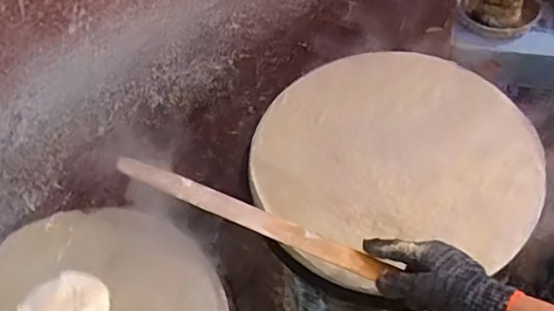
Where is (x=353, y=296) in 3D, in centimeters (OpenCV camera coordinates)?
(9.3, 17.0, 63.6)

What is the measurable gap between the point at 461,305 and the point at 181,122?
80.4cm

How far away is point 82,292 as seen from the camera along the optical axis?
0.56 m

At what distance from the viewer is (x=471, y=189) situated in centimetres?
67.1

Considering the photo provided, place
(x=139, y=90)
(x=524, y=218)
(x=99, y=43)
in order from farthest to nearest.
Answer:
(x=139, y=90) > (x=99, y=43) > (x=524, y=218)

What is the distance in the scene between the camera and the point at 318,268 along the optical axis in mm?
636

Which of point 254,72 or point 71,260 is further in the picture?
point 254,72

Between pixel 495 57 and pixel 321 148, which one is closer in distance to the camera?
pixel 321 148

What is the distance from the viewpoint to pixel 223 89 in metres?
1.20

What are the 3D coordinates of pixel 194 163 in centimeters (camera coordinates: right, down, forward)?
(-20.6, 2.0, 132.6)

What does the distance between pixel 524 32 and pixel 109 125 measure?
2.510ft

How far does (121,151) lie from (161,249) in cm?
46.1

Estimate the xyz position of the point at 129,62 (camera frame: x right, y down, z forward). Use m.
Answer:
(-0.266, -0.168, 0.966)

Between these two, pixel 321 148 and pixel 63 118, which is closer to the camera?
pixel 321 148

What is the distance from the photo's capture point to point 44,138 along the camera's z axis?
3.116 feet

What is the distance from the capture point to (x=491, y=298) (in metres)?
0.49

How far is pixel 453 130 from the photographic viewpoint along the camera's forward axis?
735 millimetres

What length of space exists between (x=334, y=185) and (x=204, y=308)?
0.733 feet

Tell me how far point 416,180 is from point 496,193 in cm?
9.9

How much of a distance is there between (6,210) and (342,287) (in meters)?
0.69

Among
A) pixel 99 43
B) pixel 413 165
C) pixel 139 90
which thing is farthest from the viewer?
pixel 139 90

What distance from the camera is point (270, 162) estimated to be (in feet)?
2.36

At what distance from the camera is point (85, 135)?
39.76 inches
